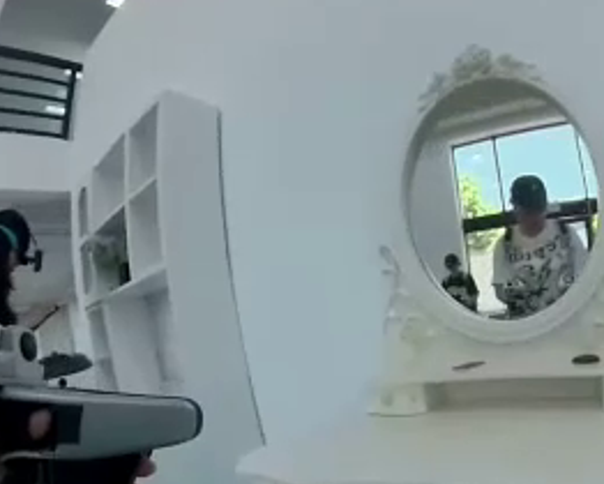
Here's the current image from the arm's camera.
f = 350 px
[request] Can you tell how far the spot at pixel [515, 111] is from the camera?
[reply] Around 740 millimeters.
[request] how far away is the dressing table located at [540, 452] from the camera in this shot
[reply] Its depth is about 369 millimeters.
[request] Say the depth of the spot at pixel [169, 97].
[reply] Estimated at 1412 millimeters.
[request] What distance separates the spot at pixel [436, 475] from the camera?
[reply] The depth is 402 millimeters.
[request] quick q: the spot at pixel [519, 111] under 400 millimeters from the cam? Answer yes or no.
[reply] no
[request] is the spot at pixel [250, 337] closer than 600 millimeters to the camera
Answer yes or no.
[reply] no
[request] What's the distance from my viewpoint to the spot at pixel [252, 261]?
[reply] Somewhere near 1337 millimeters.
